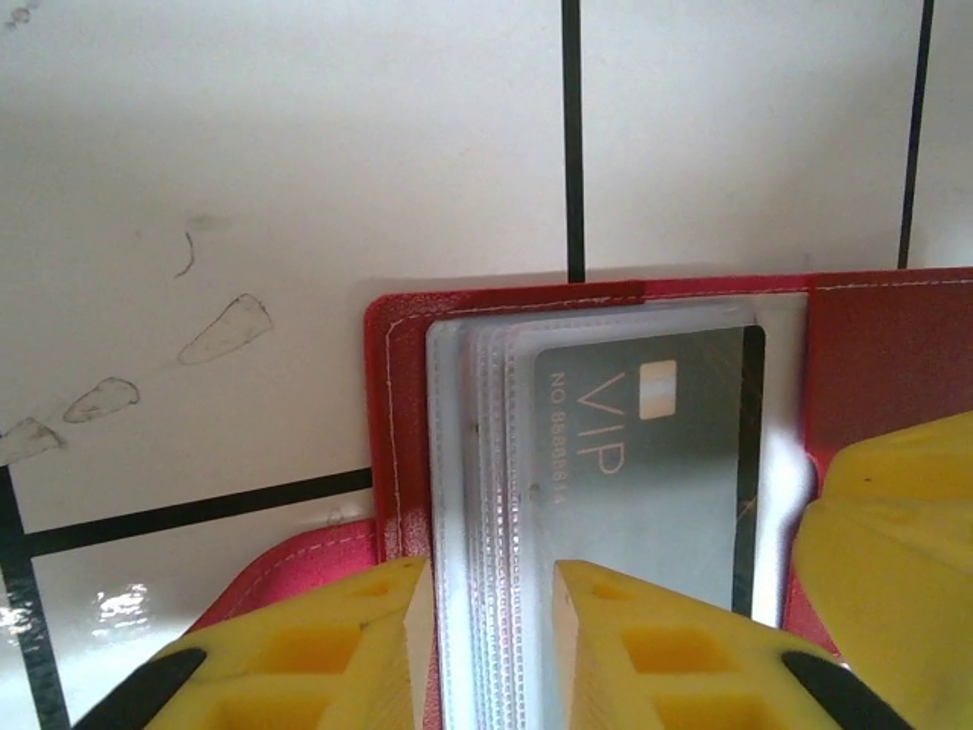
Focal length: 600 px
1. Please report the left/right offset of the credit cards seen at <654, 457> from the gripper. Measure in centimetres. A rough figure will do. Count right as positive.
3
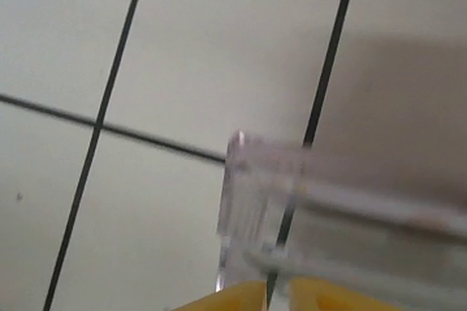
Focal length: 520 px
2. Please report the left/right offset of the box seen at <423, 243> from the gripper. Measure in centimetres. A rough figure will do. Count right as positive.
6
